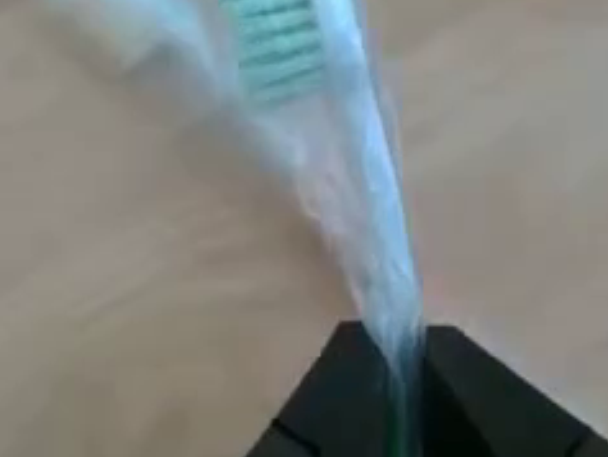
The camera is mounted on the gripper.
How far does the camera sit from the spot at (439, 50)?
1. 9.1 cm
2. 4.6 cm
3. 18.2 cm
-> 3
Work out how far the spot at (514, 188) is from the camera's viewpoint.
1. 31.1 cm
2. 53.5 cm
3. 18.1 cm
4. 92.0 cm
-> 3
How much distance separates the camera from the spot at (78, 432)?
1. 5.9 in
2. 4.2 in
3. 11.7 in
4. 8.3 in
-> 1
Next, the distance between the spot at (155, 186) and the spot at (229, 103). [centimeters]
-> 2.3 cm.
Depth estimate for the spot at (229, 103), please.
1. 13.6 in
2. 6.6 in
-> 2
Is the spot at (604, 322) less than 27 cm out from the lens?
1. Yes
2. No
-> 1
